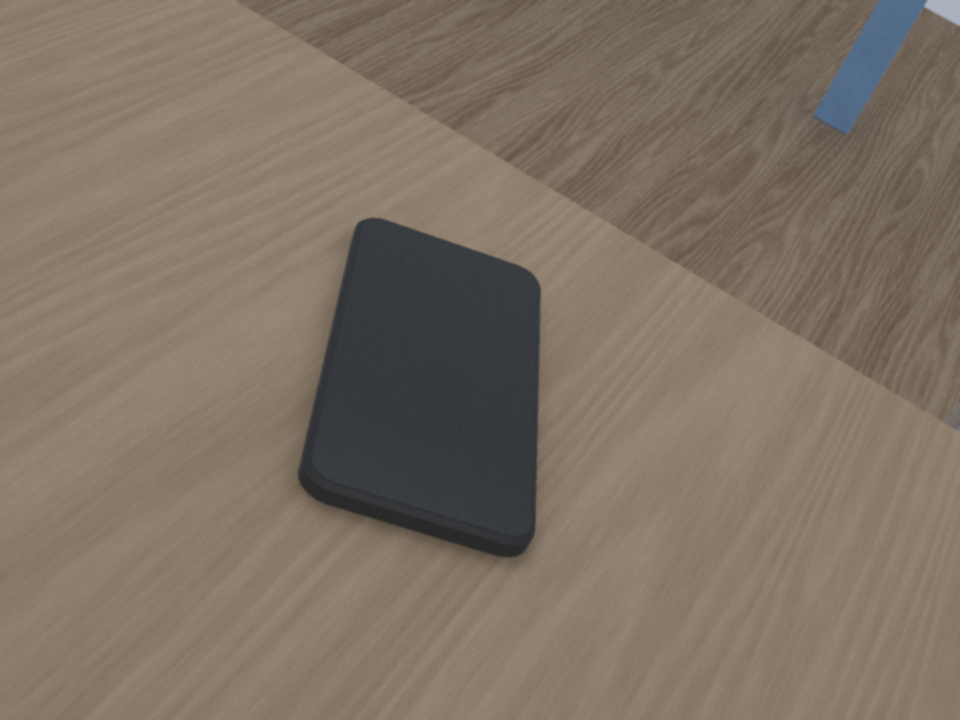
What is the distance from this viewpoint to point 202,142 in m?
0.505

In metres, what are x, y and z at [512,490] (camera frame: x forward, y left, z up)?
(0.407, -0.009, -0.038)

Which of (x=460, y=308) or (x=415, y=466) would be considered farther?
(x=460, y=308)

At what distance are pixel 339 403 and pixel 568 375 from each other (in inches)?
3.85

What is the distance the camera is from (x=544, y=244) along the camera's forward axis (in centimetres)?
53.7

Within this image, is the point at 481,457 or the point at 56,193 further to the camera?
the point at 56,193

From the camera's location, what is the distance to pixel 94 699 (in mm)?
314

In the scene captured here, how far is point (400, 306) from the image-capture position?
1.500 ft

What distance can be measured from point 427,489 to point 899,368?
7.052 ft

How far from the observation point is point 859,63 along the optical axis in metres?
3.067

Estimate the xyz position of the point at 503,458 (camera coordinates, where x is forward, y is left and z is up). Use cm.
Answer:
(41.7, -0.7, -2.9)

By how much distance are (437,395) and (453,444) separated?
21 millimetres

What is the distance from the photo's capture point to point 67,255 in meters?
0.429

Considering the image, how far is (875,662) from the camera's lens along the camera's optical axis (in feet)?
1.376

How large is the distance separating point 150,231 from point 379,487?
5.02 inches

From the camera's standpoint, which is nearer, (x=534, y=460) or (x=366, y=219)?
(x=534, y=460)

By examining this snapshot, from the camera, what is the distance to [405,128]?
0.568 metres
